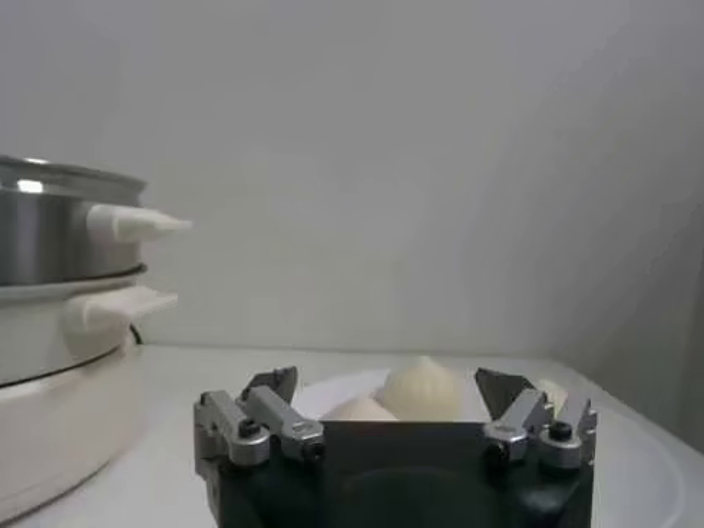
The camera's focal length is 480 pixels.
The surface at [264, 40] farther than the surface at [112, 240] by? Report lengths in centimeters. Just about 33.1 centimetres.
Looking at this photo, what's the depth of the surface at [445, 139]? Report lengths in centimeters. 67.4 centimetres from the camera.
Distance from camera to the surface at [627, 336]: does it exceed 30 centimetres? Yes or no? yes
